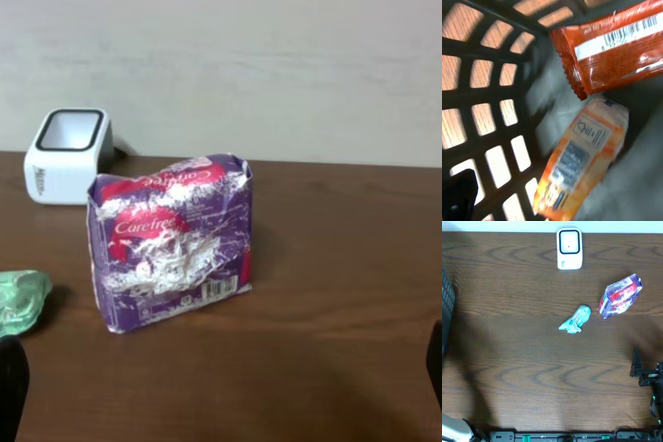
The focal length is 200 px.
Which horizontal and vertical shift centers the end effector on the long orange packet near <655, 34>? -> 4.8 cm right, 6.2 cm up.
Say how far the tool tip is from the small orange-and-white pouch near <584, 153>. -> 1.9 cm.
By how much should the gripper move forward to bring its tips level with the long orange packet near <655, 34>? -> 4.8 cm.
